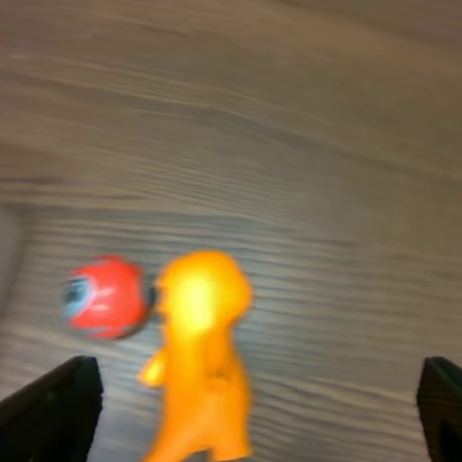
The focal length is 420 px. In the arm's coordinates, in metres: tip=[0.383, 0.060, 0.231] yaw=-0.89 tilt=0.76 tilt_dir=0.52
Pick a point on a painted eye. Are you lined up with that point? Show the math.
Painted eye: at (78, 288)
Where the gripper would land if lowered vertically: (212, 370)
Offset right in the picture ≈ -0.089 m
Offset up in the picture ≈ 0.052 m
Picture right, in the arm's axes = (cos(yaw), sin(yaw)) = (cos(-0.89), sin(-0.89)) = (0.629, -0.777)
Picture up, in the arm's axes = (-sin(yaw), cos(yaw)) = (0.777, 0.629)
Move = offset right × picture right + offset up × picture up = -0.089 × (0.629, -0.777) + 0.052 × (0.777, 0.629) = (-0.016, 0.102) m
Target = tip + move = (0.383, 0.060) + (-0.016, 0.102) = (0.367, 0.162) m
Distance to move = √((-0.016)² + 0.102²) = 0.103 m
Lined up (within 0.02 m)? 0.103 ≥ 0.02, so no
